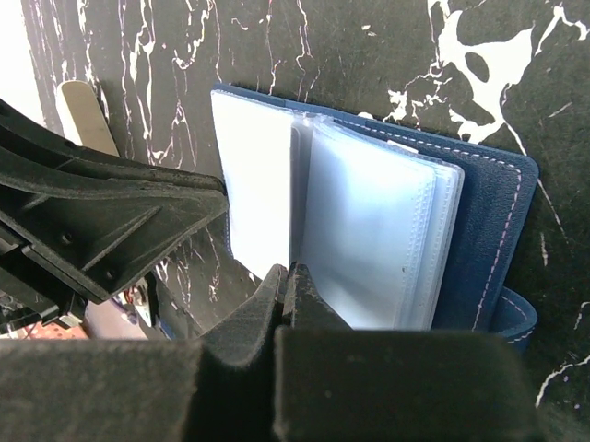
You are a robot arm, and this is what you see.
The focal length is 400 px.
Input: Is the camera closer to point [240, 93] than to point [143, 386]? (Y/N)
Output: N
Input: How much is the distance from point [240, 93] to point [430, 192]?
Output: 119 millimeters
Input: distance from camera to point [330, 226]?
Output: 158 millimeters
Input: what depth is point [70, 199] at
Output: 187 millimeters
Input: What distance separates point [430, 192] from the camera?
Output: 115 millimeters
